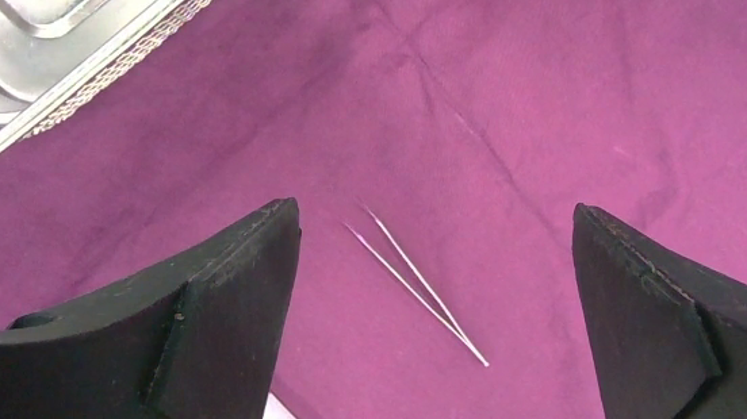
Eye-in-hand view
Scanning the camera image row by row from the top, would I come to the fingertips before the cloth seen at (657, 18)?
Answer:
no
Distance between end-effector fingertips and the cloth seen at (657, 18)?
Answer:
9.9 inches
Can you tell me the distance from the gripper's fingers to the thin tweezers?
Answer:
7.8 inches
